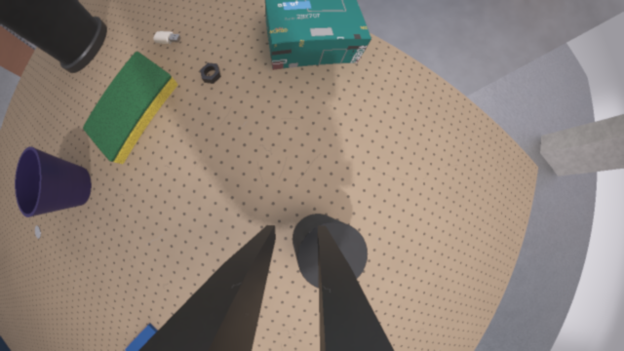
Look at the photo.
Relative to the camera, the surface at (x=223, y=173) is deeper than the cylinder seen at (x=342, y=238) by 6.2 cm.
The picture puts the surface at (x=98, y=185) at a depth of 19.0 cm.
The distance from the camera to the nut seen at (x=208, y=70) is 21.4 cm.
